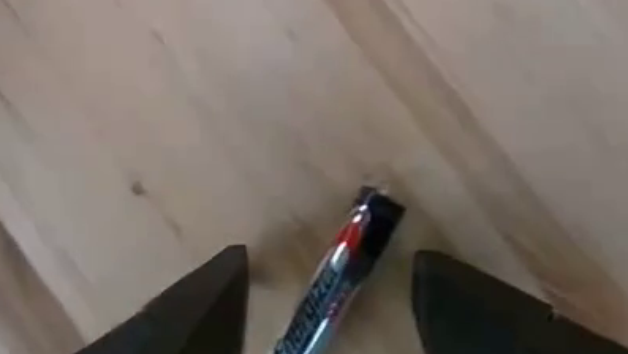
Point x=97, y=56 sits 10 cm from the camera.
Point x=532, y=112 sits 10 cm from the camera.
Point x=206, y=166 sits 10 cm from the camera.
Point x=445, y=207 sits 10 cm from the camera.
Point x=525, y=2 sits 10 cm from the camera.
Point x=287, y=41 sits 10 cm from the camera.
